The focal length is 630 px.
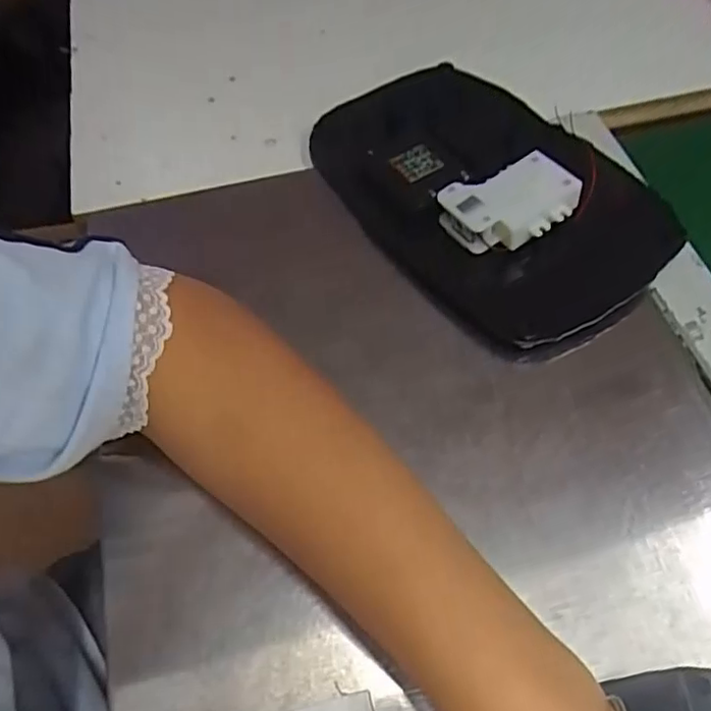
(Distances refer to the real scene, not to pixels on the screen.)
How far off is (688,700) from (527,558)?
0.246 feet

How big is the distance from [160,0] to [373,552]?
45.2 cm

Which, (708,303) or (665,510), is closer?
(665,510)

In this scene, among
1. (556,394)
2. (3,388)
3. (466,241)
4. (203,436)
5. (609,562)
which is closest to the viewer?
(3,388)

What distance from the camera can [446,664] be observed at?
0.637ft

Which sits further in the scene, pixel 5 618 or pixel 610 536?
pixel 5 618

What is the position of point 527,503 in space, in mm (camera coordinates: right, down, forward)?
(78, 67, 284)

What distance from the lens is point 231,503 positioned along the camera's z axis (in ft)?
0.824

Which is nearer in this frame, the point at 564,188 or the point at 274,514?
the point at 274,514

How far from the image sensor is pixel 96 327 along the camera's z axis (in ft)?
0.795

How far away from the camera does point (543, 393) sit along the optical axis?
1.037ft

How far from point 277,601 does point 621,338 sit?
0.218 meters

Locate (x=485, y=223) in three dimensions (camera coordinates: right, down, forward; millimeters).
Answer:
(68, -69, 329)

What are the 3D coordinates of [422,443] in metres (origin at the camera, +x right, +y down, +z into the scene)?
(0.032, 0.042, 0.301)

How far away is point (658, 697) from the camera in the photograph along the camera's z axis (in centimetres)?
23.5

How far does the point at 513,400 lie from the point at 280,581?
0.141 meters

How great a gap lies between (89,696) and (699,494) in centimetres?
35.0

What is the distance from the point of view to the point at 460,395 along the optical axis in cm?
31.4

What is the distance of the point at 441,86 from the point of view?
418mm

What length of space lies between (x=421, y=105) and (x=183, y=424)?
270mm

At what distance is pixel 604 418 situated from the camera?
303 mm

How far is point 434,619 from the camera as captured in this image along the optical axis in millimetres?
198

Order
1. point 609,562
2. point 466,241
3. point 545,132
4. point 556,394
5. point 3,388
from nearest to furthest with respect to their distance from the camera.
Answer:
point 3,388, point 609,562, point 556,394, point 466,241, point 545,132
